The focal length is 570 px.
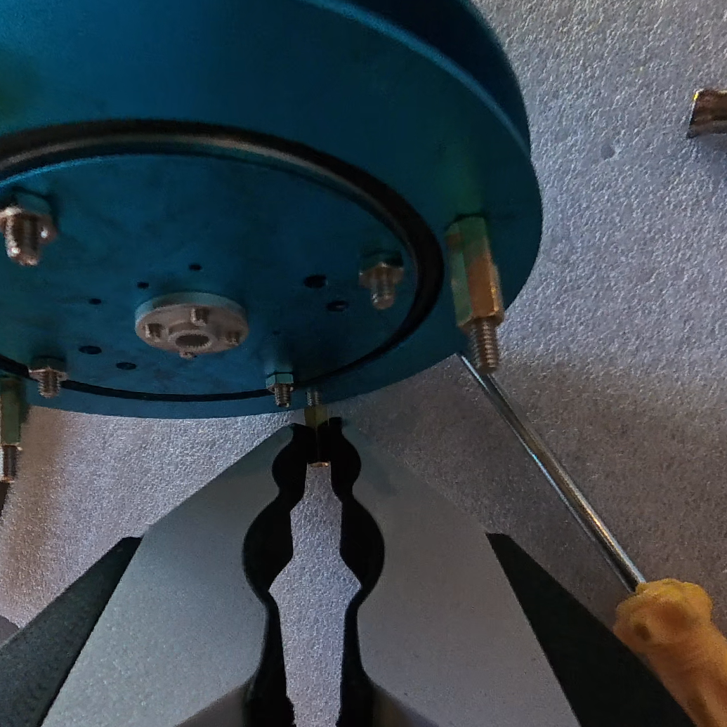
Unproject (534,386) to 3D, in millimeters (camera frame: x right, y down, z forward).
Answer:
(39, 7, 136)

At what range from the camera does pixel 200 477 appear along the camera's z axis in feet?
0.546

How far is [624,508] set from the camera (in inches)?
4.77

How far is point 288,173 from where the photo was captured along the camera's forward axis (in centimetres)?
7.4

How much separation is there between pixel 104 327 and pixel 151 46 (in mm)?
52

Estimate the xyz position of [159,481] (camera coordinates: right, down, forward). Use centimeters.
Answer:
(-6.5, 3.9, 17.2)

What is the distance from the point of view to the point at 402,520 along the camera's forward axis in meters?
0.096

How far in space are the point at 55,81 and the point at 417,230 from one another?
0.157ft

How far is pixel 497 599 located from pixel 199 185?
0.069 metres

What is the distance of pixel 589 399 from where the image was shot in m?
0.131

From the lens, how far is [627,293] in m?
0.134

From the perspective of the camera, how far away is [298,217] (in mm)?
81

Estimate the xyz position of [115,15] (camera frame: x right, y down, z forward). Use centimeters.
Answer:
(-2.3, -3.0, 5.8)

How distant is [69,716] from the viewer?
0.190 ft

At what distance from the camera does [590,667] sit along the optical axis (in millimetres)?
69
